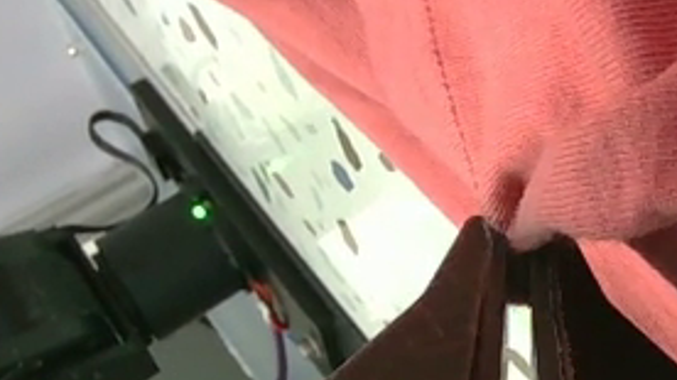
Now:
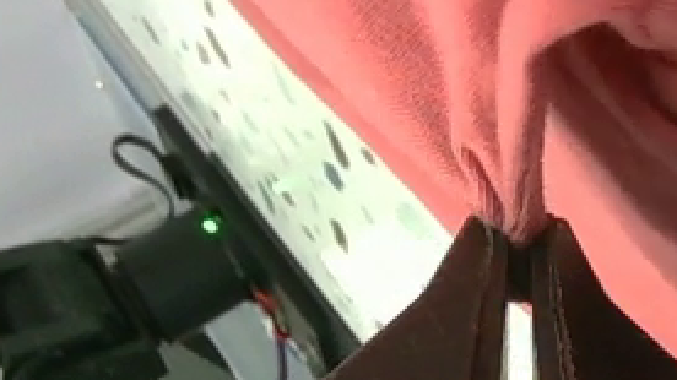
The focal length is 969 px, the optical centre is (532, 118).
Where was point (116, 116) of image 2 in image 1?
[92, 87]
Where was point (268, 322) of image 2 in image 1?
[266, 311]
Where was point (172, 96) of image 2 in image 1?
[153, 70]
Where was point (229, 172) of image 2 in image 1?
[218, 154]
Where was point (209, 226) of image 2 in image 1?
[198, 212]
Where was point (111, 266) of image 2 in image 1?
[93, 258]
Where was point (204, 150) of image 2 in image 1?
[190, 129]
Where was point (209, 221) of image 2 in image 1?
[198, 207]
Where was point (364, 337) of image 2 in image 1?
[368, 333]
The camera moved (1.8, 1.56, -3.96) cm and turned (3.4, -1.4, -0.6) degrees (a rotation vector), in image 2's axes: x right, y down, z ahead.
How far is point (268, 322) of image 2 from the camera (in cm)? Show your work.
In image 1: (266, 311)
Lens distortion: small
Corrected for the turn = (266, 311) rotated by (-3.4, 1.4, 0.6) degrees = (286, 367)
Parallax in y = 367 − 322 = 45 px
Pixels from centre = 367 − 118 = 249 px
Depth = (focal length × move down − pixels from centre × move ahead) / parallax = (969 × 1.56 − 249 × (-3.96)) / 45 = (1511.64 − (-986.04)) / 45 = 2497.68 / 45 = 55.5 cm
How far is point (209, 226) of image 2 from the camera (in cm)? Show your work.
In image 1: (198, 212)
Lens distortion: small
Corrected for the turn = (198, 212) rotated by (-3.4, 1.4, 0.6) degrees = (221, 266)
Parallax in y = 266 − 226 = 40 px
Pixels from centre = 266 − 118 = 148 px
Depth = (focal length × move down − pixels from centre × move ahead) / parallax = (969 × 1.56 − 148 × (-3.96)) / 40 = (1511.64 − (-586.08)) / 40 = 2097.72 / 40 = 52.4 cm
